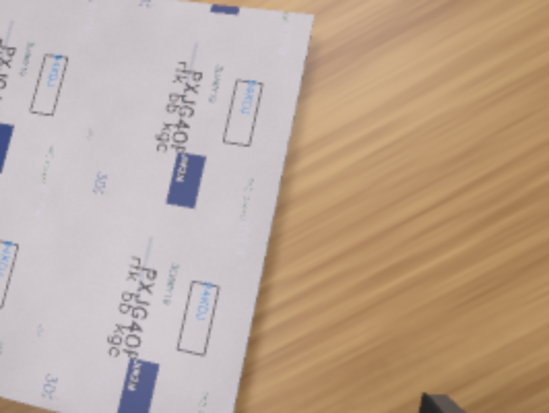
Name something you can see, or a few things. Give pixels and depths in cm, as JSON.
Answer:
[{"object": "book", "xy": [5, 188], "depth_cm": 19.1}]

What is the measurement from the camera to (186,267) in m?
0.187

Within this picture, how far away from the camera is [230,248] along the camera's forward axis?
18.9cm

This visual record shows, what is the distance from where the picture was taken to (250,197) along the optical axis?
194 millimetres

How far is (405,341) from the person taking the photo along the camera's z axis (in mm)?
202

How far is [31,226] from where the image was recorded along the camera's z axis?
18.8cm

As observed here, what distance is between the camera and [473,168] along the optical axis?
218mm

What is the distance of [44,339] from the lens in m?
0.179
